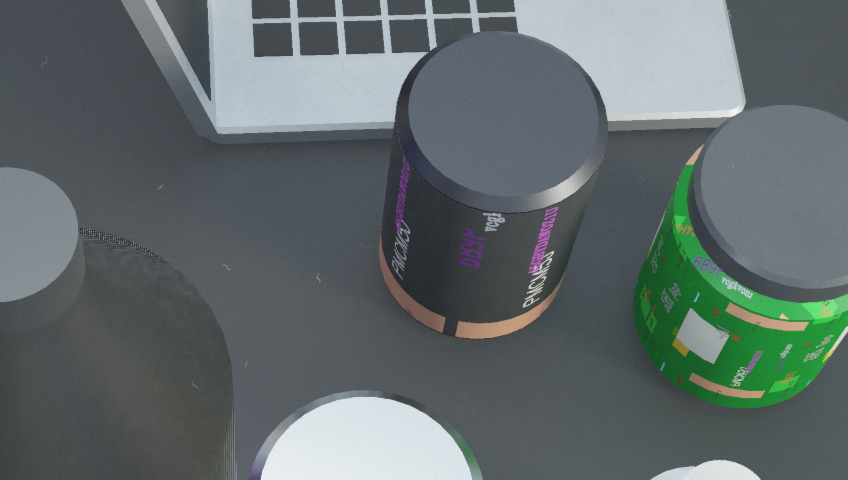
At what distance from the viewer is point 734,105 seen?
731mm

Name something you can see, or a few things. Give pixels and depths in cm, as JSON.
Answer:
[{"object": "can", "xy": [488, 181], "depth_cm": 59.1}]

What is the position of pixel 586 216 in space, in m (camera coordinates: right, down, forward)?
(0.066, -0.010, 0.715)

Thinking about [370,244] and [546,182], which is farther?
[370,244]

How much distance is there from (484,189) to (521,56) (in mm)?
56

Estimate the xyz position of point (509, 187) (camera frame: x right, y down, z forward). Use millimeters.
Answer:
(29, -18, 591)

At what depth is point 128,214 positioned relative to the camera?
2.291 ft

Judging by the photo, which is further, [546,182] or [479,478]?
[546,182]

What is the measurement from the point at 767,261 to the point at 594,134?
0.073 m

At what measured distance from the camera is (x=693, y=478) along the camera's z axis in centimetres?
54.4

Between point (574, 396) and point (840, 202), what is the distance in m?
0.134

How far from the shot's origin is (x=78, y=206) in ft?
2.291

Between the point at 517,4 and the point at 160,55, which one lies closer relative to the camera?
the point at 160,55

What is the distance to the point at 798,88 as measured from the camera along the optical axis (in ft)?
2.469

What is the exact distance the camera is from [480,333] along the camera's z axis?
67.5 cm

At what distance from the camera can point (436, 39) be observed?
2.408 feet

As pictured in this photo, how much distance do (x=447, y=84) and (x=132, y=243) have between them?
0.204 metres

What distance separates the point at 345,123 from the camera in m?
0.712
